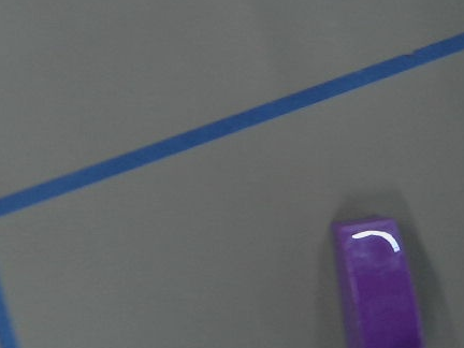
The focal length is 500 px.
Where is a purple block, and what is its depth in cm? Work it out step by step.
Location: (378, 294)
Edge pixels: (342, 302), (413, 293)
Span in pixels = sqrt((413 - 342)^2 + (302 - 293)^2) = 72 px
Real span ≈ 3.8 cm
Distance from the camera = focal length * real span / span in pixels = 500 * 3.8 / 72 = 26.4 cm
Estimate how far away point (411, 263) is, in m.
0.291
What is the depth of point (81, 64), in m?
0.292
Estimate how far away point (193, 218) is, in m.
0.286
